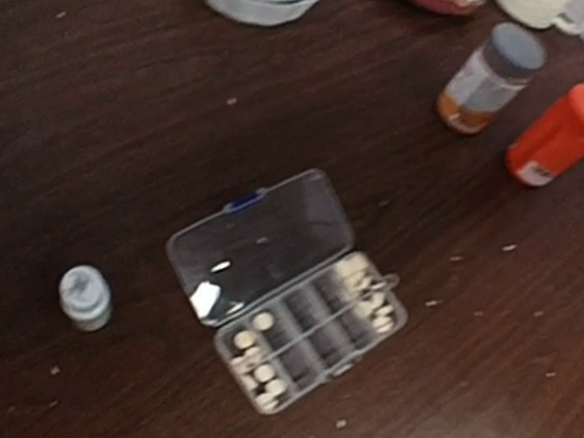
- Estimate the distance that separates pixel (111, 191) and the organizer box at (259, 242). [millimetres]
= 116
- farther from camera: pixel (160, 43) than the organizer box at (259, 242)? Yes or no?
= yes
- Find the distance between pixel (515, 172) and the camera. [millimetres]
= 500
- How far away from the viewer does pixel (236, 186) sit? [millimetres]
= 423
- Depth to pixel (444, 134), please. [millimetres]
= 504
